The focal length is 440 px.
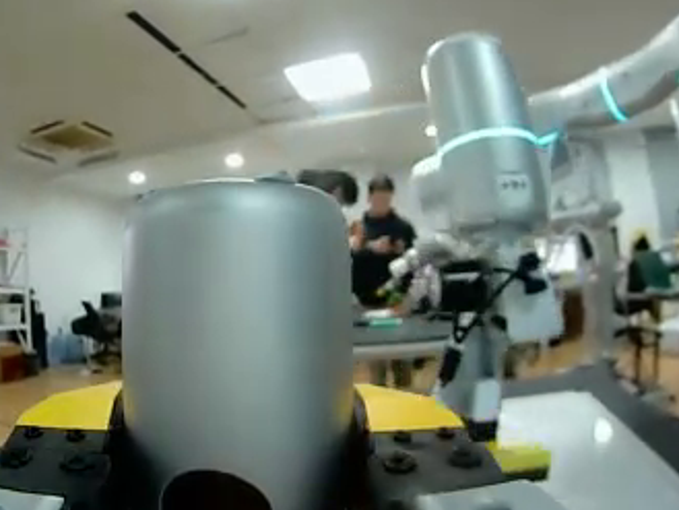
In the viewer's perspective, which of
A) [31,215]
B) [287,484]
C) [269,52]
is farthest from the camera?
[31,215]

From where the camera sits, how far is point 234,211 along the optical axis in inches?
3.07

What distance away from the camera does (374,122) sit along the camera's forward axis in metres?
4.281

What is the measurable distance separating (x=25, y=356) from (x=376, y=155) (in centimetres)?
464.8

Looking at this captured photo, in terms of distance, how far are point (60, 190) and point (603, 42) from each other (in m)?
6.257

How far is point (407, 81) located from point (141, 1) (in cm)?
234.9

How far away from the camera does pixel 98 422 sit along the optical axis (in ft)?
0.256

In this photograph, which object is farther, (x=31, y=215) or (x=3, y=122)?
(x=31, y=215)

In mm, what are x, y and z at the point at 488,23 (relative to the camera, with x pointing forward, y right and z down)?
(2743, 1163, -1606)

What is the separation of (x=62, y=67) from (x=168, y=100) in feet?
3.383

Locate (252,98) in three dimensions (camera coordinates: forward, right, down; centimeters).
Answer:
(362.0, -73.8, -138.0)

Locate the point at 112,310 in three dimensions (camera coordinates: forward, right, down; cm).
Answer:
(512.1, -290.2, 79.8)

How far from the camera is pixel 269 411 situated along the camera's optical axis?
0.075 m

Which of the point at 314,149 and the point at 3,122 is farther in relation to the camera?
the point at 314,149

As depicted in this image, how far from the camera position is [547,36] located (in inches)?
113.61

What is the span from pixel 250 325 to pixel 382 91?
3.994 metres

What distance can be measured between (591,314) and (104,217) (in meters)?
5.738

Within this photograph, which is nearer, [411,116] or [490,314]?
[490,314]

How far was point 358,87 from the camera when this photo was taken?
3.560 metres

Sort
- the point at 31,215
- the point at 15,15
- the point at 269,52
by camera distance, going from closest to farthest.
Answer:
the point at 15,15
the point at 269,52
the point at 31,215

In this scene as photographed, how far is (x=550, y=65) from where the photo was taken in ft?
11.006

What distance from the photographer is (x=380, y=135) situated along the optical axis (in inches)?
181.33

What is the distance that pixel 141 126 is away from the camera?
12.589 feet
